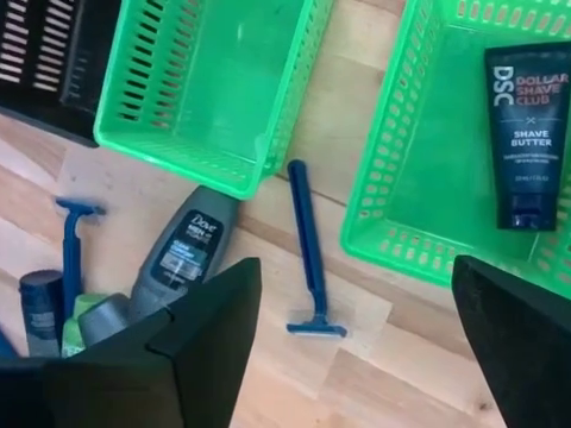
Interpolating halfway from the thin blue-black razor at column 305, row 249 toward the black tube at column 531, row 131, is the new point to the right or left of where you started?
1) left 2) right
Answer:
2
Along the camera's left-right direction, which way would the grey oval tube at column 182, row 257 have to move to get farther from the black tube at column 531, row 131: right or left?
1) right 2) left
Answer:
2
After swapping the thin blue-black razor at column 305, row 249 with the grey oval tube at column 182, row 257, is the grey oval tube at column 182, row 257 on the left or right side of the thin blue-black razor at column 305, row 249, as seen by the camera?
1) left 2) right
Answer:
2
